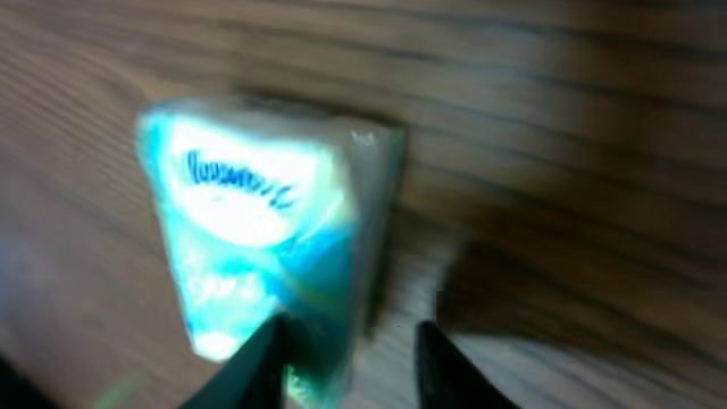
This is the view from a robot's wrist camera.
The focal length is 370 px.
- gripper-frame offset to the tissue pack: Left 17mm; up 47mm; back 5mm
